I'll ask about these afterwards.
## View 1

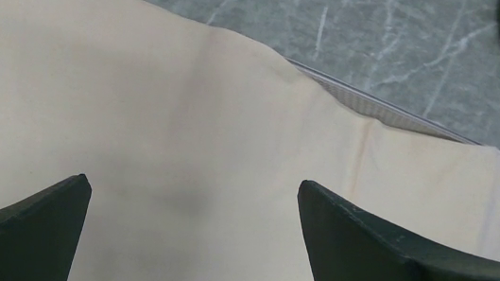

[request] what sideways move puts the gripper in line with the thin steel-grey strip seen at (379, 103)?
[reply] Right: 20.3 cm
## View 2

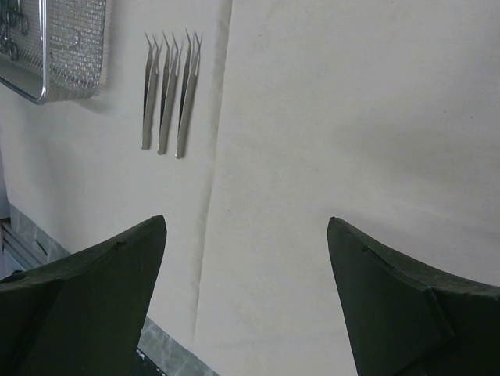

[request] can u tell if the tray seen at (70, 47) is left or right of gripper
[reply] Left
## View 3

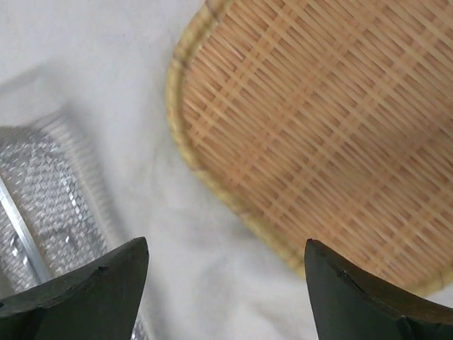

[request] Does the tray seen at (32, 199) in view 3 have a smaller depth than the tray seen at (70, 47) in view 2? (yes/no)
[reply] Yes
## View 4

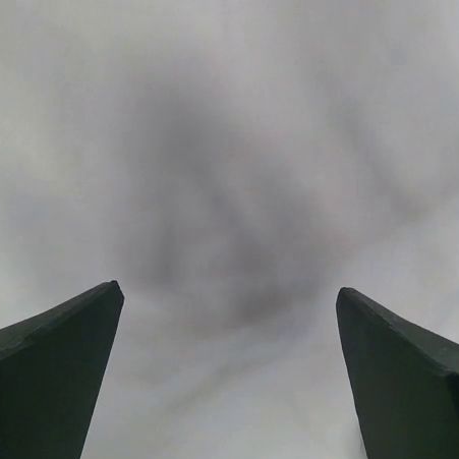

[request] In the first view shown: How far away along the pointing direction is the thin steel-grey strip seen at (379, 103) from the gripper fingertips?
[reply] ~22.7 cm
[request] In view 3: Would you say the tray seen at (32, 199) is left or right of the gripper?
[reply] Left
